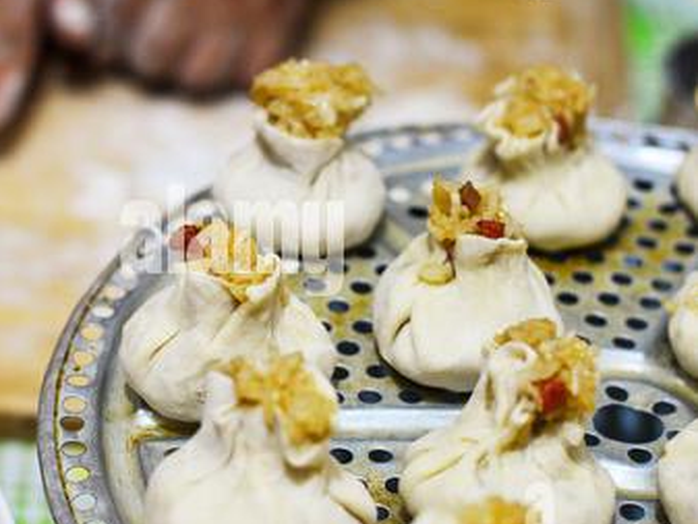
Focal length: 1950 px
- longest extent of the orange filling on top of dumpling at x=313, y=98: 35 mm
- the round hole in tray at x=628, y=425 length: 19 mm
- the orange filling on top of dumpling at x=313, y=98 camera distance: 569 mm
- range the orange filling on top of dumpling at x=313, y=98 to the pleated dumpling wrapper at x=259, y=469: 136 mm
